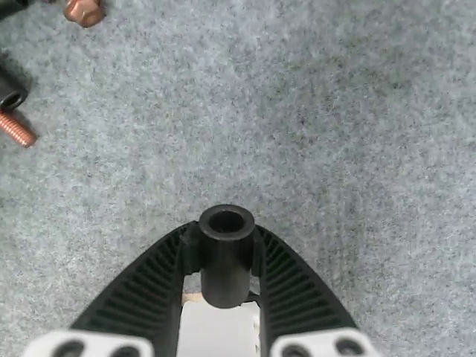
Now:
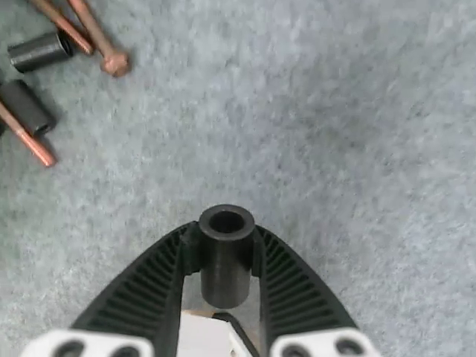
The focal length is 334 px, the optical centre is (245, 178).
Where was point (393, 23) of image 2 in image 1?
out of view
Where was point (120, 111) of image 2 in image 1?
[100, 70]
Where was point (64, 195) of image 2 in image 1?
[52, 176]
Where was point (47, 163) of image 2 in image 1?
[25, 143]
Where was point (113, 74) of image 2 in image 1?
[82, 22]
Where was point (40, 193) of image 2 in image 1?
[25, 176]
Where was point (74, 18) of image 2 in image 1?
out of view
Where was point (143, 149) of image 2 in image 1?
[134, 115]
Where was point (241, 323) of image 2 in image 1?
hidden
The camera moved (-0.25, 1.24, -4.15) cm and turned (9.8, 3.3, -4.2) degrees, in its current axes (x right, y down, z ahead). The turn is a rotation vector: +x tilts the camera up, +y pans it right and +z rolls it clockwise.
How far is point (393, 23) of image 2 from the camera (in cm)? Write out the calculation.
Same point in image 1: out of view, so can't triangulate
Depth ≈ 25.0 cm
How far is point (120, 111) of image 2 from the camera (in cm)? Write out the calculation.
Same point in image 1: (100, 70)
Lens distortion: small
With the camera's turn undone = (100, 70) rotated by (-9.8, -3.3, 4.2) degrees = (89, 118)
Shift in x = 89 - 120 = -31 px
Pixels from centre = 89 - 245 = -156 px
Depth = (focal length × move right - pixels from centre × move ahead) / shift = (334 × (-0.25) - (-156) × (-4.15)) / (-31) = (-83.5 - 647.4) / (-31) = -730.9 / (-31) = 23.6 cm
